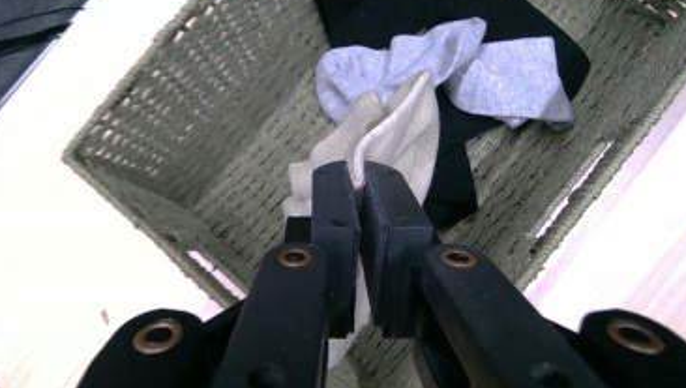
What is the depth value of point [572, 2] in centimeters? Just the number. 35.5
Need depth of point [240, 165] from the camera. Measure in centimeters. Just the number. 35.4
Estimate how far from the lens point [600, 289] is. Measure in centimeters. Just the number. 32.8
